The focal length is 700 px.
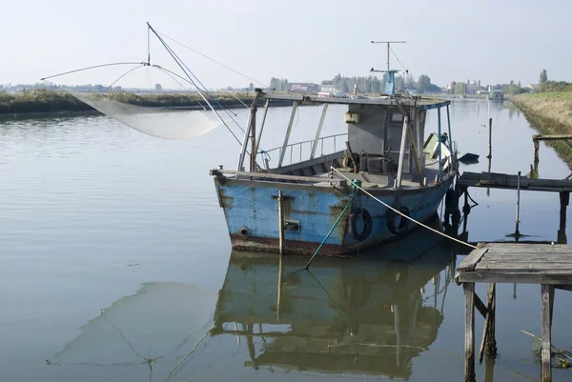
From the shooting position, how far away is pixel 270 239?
1418 cm

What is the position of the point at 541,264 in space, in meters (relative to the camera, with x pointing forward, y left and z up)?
(7.92, -2.87, -0.83)

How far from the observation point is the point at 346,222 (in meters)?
13.4

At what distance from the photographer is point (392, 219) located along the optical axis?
14492 millimetres

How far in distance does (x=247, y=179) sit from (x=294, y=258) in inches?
72.9

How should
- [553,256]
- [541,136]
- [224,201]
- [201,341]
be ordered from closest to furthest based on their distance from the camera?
[553,256]
[201,341]
[224,201]
[541,136]

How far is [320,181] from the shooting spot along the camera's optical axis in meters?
13.5

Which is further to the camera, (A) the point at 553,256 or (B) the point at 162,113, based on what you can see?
(B) the point at 162,113

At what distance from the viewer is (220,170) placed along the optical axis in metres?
13.9

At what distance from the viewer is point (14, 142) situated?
36156 millimetres

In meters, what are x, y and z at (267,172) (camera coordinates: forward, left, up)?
(15.38, 0.41, 0.40)

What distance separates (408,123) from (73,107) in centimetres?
5462

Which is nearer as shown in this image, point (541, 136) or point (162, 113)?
point (162, 113)

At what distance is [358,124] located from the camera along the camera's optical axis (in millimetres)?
16406

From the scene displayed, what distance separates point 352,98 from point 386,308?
195 inches

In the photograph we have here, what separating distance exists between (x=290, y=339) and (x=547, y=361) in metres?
3.90

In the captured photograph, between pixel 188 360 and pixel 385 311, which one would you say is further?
pixel 385 311

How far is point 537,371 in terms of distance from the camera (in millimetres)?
8812

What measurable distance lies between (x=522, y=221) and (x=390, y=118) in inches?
218

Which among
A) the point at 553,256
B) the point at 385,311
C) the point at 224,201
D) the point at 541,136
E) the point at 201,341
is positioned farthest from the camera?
the point at 541,136

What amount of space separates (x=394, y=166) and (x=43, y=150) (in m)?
21.9

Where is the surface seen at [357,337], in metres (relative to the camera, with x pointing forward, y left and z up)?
(10.59, -1.07, -2.21)

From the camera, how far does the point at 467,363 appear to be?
8.30 metres
